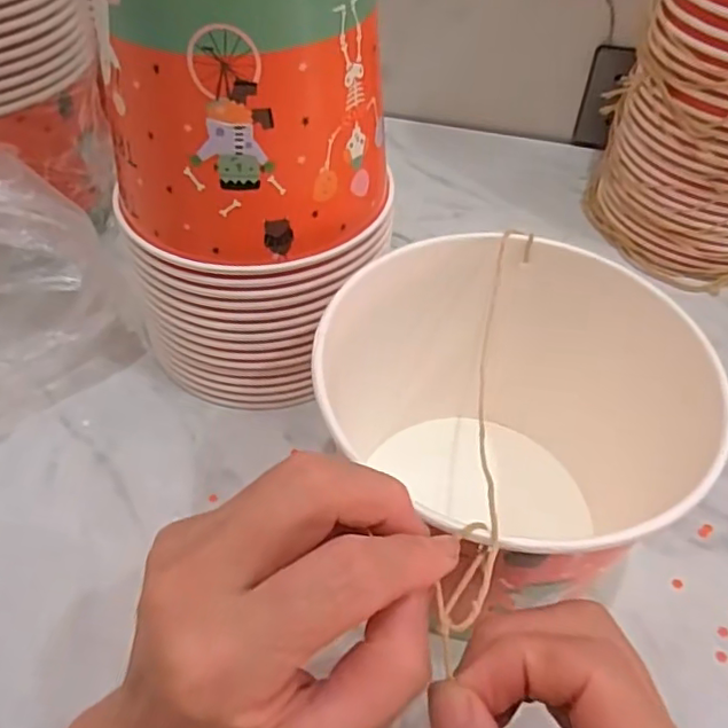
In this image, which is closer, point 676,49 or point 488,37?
point 676,49

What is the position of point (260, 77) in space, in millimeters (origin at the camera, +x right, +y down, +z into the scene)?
(-44, -124, 278)

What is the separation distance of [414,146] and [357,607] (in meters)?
0.528

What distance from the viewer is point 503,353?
1.283ft

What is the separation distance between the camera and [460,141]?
0.635m

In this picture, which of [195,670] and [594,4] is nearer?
[195,670]

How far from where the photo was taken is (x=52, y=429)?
405 millimetres

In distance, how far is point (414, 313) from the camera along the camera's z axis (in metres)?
0.342

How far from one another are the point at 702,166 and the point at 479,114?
23.6 centimetres

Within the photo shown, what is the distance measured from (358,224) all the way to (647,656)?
0.258 meters

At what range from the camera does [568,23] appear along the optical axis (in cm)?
56.9

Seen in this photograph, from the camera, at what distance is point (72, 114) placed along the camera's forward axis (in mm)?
449

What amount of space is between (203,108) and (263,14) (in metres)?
0.048

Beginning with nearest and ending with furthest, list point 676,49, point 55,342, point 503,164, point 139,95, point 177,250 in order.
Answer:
point 139,95 < point 177,250 < point 55,342 < point 676,49 < point 503,164

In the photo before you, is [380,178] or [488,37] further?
[488,37]

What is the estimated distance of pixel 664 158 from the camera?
1.573 ft

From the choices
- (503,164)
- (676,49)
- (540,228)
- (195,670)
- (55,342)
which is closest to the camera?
(195,670)

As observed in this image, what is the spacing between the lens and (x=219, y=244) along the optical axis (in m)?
0.331

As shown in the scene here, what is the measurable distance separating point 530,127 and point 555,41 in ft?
0.263

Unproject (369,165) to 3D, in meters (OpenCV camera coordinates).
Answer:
(0.003, -0.105, 0.346)

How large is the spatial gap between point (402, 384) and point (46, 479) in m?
0.215

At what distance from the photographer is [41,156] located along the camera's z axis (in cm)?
44.5

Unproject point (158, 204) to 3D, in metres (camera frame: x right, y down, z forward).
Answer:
(-0.104, -0.081, 0.328)
